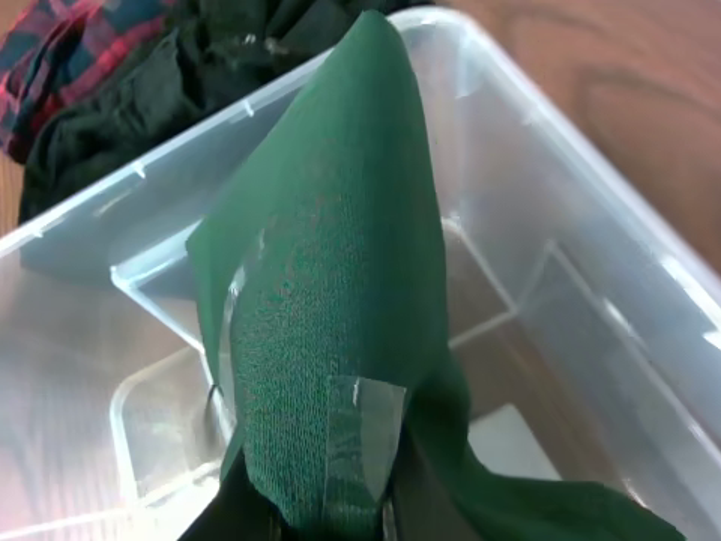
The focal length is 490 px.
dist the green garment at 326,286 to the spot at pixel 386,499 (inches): 1.3
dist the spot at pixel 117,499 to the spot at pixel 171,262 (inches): 6.1
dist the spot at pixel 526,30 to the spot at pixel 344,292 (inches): 13.2
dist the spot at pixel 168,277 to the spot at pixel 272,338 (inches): 6.3
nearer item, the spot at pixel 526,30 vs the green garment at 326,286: green garment at 326,286
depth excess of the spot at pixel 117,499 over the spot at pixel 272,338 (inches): 7.5
